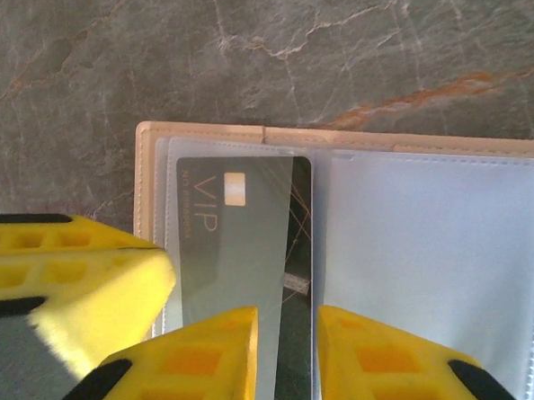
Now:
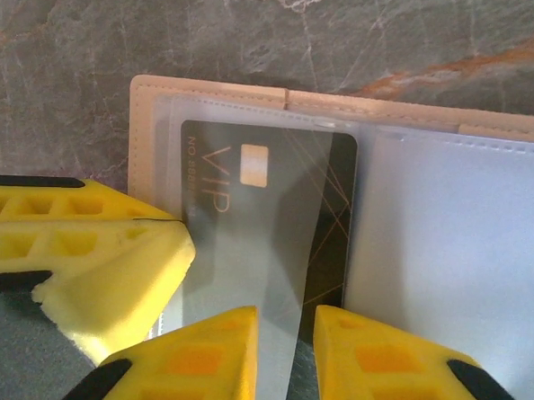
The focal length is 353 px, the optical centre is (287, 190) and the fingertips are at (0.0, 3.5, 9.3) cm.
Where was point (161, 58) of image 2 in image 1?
[166, 99]
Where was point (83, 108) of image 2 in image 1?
[95, 143]
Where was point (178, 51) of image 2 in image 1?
[181, 92]
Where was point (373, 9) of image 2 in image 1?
[341, 56]
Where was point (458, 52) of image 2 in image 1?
[408, 88]
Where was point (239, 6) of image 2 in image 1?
[233, 55]
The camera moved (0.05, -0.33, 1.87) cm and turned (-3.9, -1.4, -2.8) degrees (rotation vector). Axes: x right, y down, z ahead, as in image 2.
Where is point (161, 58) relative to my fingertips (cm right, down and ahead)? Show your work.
Match in image 1: (166, 99)
Lens distortion: small
Corrected for the turn = (166, 99) rotated by (3.9, 1.4, 2.8) degrees = (178, 68)
Parallax in x = 178 - 161 = 17 px
Pixels from centre = 178 - 287 = -109 px
Depth = (focal length × move right - pixels from centre × move ahead) / parallax = (353 × 0.05 - (-109) × 1.87) / 17 = (17.65 - (-203.83)) / 17 = 221.48 / 17 = 13.0 cm
Right of the camera = (x - centre x) × depth / focal length = (161 - 287) × 13.0 / 353 = -4.6 cm
Down from the camera = (y - centre y) × depth / focal length = (58 - 190) × 13.0 / 353 = -4.9 cm
Offset = (right, down, depth) - fingertips = (-4.6, -4.9, 13.0) - (0.0, 3.5, 9.3) = (-4.6, -8.4, 3.7) cm
Would closing now pinch that exact spot? no
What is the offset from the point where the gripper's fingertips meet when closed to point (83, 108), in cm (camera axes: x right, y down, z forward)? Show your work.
Match in image 1: (95, 143)
Lens distortion: small
Corrected for the turn = (95, 143) rotated by (3.9, 1.4, 2.8) degrees = (107, 110)
Parallax in x = 107 - 83 = 24 px
Pixels from centre = 107 - 287 = -180 px
Depth = (focal length × move right - pixels from centre × move ahead) / parallax = (353 × 0.05 - (-180) × 1.87) / 24 = (17.65 - (-336.6)) / 24 = 354.25 / 24 = 14.8 cm
Right of the camera ≈ -8.7 cm
Down from the camera ≈ -3.5 cm
Offset = (right, down, depth) - fingertips = (-8.7, -3.5, 14.8) - (0.0, 3.5, 9.3) = (-8.7, -7.0, 5.5) cm
Would closing now pinch that exact spot? no
